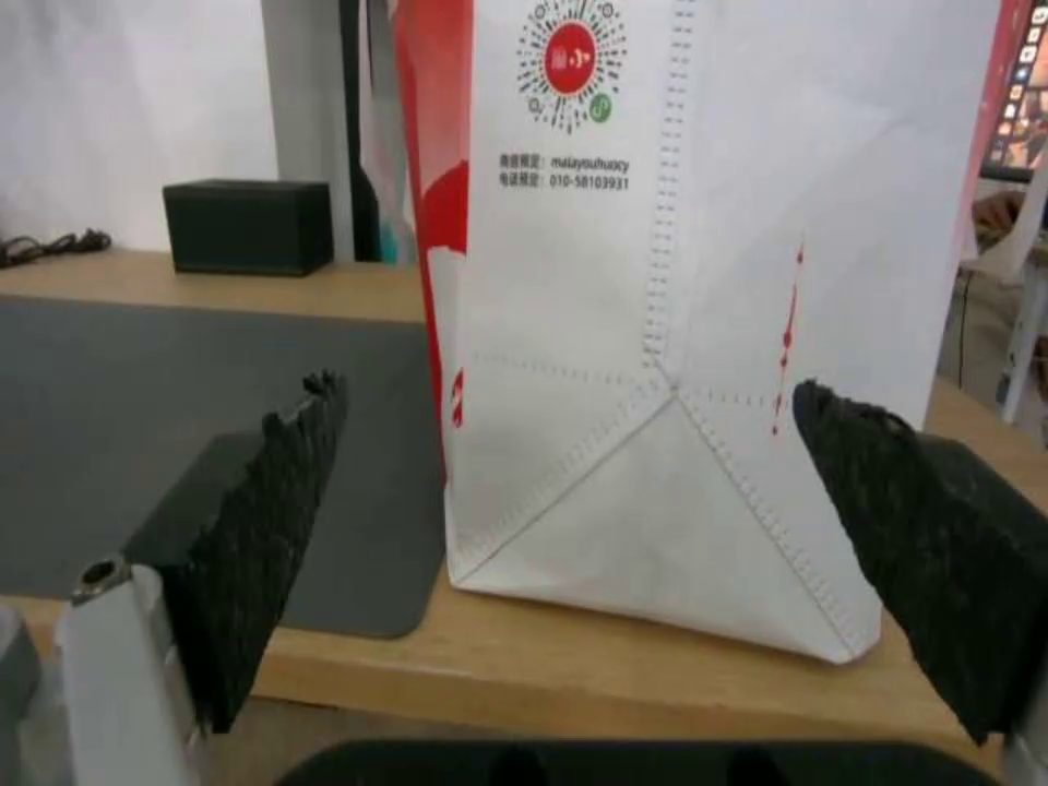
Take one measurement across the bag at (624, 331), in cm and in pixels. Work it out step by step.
Physical size ≈ 21.6 cm
Endpoints: (432, 331), (941, 331)
Size in the image = 941 - 432 = 509 px
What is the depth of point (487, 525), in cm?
26.2
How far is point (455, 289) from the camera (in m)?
0.245
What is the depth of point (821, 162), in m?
0.194
